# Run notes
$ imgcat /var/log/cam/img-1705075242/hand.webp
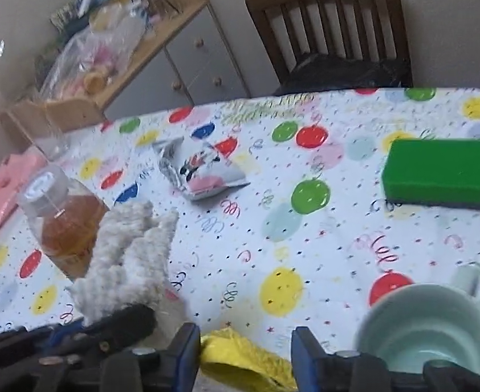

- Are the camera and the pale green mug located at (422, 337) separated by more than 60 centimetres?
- No.
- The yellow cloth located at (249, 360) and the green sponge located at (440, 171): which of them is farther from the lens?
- The green sponge.
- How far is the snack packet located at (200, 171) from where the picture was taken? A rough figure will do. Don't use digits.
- Forty-eight centimetres.
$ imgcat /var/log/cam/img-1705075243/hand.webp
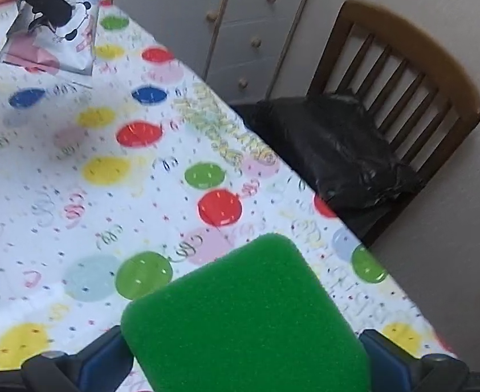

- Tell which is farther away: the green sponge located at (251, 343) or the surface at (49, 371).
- The green sponge located at (251, 343).
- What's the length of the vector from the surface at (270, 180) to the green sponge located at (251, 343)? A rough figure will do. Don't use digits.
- Thirty-two centimetres.
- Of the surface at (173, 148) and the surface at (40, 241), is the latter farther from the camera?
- No.
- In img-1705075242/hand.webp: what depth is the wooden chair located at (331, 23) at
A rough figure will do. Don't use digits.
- One hundred nine centimetres.
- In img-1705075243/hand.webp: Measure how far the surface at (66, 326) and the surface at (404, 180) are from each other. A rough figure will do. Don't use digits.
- Seventy-nine centimetres.
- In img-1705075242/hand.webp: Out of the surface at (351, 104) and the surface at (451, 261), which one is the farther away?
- The surface at (351, 104).
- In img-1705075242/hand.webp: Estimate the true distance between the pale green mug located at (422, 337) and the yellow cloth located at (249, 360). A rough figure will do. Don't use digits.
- Seventeen centimetres.
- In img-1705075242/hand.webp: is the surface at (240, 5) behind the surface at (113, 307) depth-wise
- Yes.
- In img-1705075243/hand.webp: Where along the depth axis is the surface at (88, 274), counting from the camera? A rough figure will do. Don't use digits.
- Thirty-two centimetres.
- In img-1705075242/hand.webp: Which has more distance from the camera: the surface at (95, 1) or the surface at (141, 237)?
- The surface at (95, 1).
